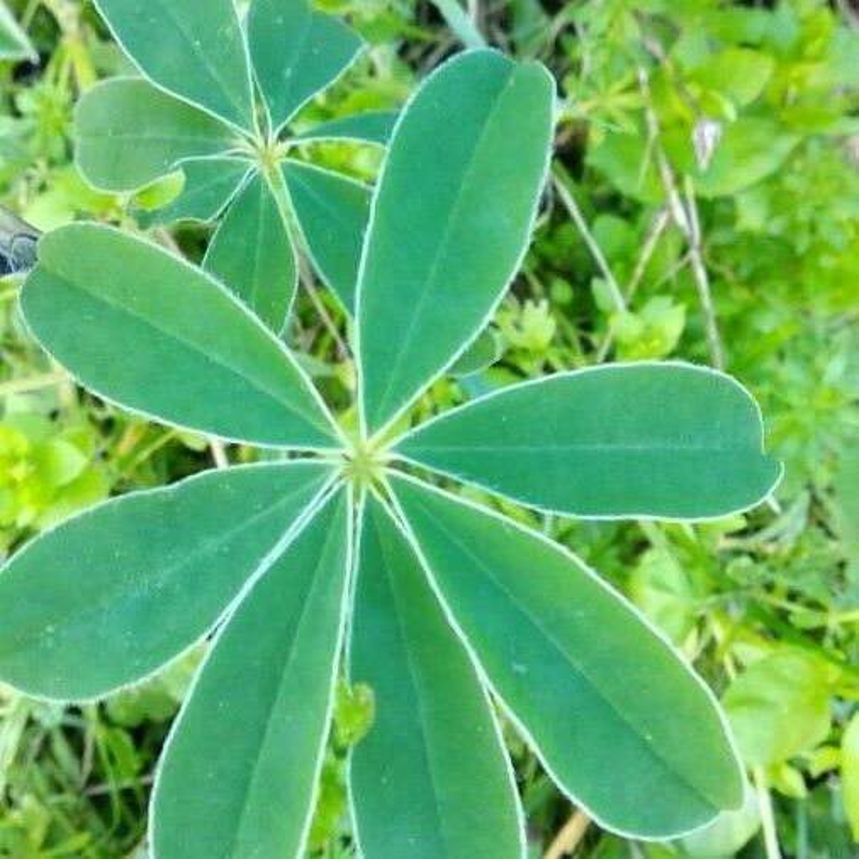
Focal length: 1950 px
The thin twig at (586, 235) and the spot at pixel (379, 610) are 10.0 cm apart.
The spot at pixel (39, 739) and the spot at pixel (187, 584) are 9.2 cm apart.
From the viewpoint of this photo, the thin twig at (586, 235) is 27.9 cm away.
